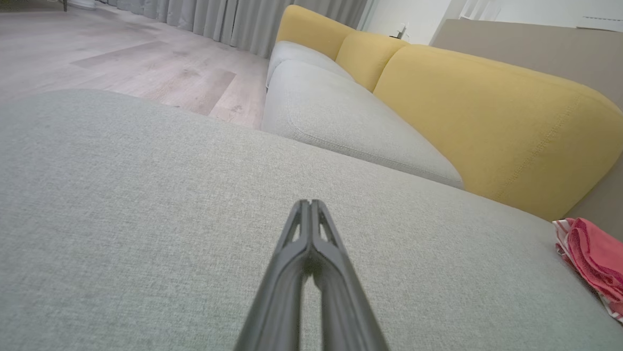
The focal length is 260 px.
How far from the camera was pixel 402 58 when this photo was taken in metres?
1.417

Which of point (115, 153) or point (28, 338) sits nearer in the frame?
point (28, 338)

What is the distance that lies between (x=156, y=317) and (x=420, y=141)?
832mm

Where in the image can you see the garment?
(605, 265)

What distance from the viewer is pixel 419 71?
1219 mm

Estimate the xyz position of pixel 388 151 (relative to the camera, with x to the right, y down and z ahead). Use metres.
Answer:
(0.195, -0.060, 0.666)

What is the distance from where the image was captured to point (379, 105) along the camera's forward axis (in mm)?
1119

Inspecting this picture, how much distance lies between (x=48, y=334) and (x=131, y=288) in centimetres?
4.0

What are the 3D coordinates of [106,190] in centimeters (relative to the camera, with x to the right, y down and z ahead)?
(-16.0, 1.2, 19.7)

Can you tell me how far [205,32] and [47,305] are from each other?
3.706 meters

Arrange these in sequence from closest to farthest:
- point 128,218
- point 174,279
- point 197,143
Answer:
point 174,279 → point 128,218 → point 197,143

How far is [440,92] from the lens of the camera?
3.412 ft

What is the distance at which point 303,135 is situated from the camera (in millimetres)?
607

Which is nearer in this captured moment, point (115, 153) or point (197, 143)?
point (115, 153)

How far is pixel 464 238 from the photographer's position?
1.047 feet

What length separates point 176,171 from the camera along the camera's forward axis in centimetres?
24.4

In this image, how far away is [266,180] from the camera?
11.05 inches

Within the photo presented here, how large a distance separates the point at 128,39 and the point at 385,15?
224.9 cm
